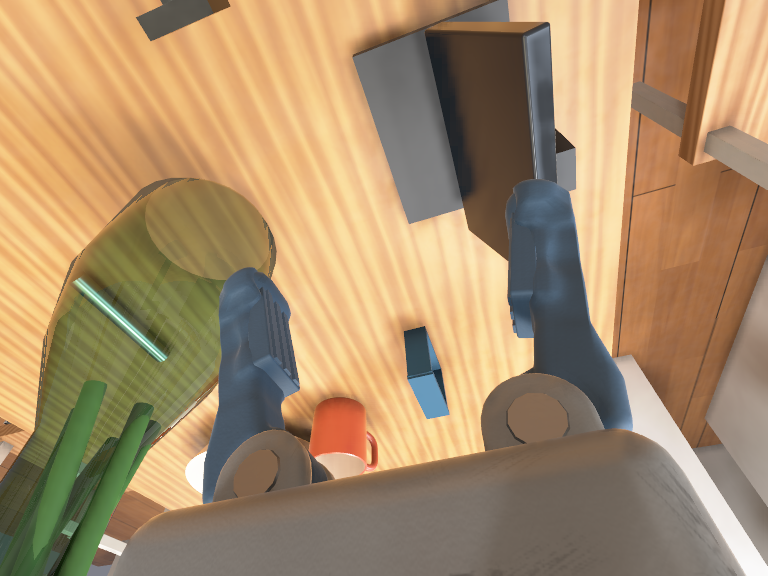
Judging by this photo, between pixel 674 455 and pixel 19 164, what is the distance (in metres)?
1.96

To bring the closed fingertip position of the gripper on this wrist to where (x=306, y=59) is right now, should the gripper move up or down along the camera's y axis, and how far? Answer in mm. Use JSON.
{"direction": "up", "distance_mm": 176}

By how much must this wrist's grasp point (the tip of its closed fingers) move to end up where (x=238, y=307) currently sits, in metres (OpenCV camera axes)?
(-0.042, 0.016, -0.011)

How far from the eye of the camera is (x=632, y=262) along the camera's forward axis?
4.797 ft

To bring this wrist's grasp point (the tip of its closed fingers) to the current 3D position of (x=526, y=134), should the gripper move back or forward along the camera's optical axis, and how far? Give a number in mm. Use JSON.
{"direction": "forward", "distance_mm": 95}

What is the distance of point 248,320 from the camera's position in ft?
0.35

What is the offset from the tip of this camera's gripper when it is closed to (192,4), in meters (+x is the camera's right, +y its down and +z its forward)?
(-0.071, -0.093, 0.021)

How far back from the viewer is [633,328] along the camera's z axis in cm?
170.0

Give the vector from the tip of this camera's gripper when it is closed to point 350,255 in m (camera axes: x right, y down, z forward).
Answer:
(-0.039, -0.027, 0.328)

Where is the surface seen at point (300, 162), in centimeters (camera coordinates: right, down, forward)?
(-8.0, -12.1, 37.7)

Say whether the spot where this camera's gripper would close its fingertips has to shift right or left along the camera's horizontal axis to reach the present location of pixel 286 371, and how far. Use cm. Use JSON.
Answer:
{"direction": "left", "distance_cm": 2.6}

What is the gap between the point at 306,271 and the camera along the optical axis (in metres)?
0.46

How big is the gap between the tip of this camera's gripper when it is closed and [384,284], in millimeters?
358

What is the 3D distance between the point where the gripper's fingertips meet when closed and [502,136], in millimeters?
161

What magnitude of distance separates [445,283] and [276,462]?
0.42 m

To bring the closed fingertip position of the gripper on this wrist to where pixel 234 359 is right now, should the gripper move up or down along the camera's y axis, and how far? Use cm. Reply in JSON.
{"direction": "down", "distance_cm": 2.9}

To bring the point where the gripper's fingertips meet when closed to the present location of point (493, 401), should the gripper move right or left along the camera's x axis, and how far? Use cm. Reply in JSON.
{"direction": "right", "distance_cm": 1.8}

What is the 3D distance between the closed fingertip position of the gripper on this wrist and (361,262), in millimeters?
336

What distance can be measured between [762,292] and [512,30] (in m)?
1.95

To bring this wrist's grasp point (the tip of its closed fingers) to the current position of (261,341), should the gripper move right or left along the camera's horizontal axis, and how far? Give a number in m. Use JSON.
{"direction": "left", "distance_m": 0.032}
